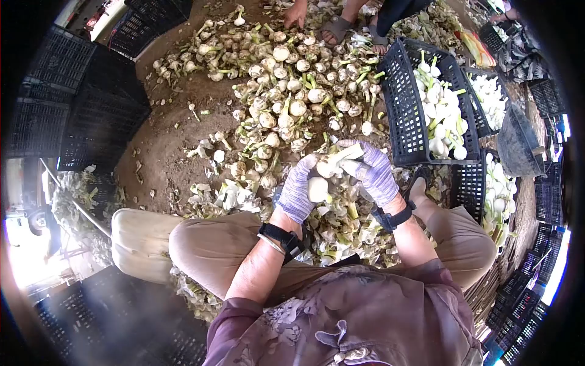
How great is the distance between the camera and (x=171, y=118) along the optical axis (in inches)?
27.26

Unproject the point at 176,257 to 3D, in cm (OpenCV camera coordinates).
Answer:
(-21.6, 14.0, 28.7)

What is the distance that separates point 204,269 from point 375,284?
0.956 ft

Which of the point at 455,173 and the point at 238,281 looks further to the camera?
the point at 455,173

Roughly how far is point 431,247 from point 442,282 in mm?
79

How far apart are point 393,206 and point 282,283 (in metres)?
0.27

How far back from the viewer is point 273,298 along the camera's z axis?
337 mm

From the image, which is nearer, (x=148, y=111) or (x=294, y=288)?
(x=294, y=288)

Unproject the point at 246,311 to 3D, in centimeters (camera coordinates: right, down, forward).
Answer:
(-6.9, 20.4, 24.2)

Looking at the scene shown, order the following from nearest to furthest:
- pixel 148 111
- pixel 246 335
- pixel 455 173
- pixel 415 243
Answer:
pixel 246 335 < pixel 415 243 < pixel 455 173 < pixel 148 111

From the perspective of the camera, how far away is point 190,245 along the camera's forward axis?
28.8 centimetres

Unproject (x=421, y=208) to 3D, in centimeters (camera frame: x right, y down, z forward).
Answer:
(43.4, 8.3, 50.4)

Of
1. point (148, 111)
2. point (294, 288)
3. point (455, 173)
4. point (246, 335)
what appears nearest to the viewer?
point (246, 335)

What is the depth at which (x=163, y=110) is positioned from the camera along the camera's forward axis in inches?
27.20

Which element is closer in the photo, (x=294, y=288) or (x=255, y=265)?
(x=255, y=265)

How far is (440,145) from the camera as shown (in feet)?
1.52

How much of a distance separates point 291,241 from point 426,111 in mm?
613

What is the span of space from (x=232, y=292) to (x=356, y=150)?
1.073 ft

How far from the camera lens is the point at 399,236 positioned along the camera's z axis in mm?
293

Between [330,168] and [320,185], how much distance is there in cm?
3.6

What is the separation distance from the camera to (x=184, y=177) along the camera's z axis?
27.39 inches

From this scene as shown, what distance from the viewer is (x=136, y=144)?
0.71 m

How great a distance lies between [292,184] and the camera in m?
0.32
